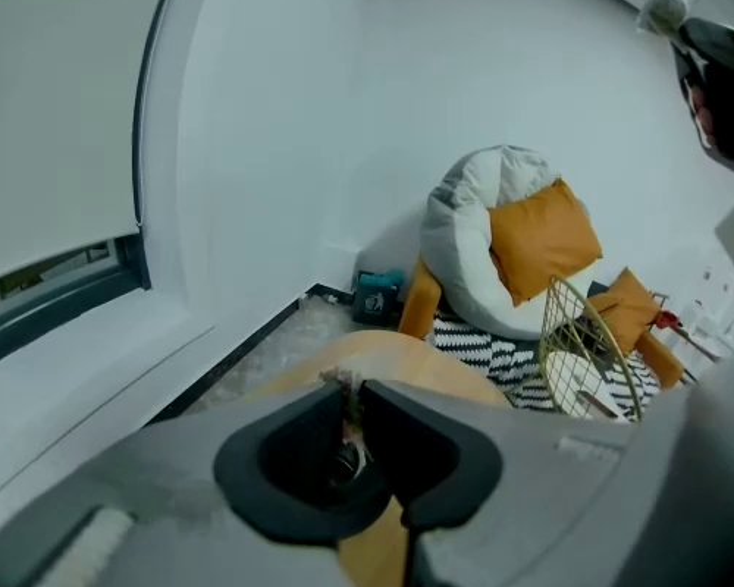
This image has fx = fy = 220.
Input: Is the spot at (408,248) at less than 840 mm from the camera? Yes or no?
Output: no
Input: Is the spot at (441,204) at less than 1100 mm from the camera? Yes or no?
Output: yes
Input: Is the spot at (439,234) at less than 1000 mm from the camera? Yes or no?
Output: yes
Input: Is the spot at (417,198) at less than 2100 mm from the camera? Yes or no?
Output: yes
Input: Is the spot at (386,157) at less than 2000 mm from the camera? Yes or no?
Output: yes
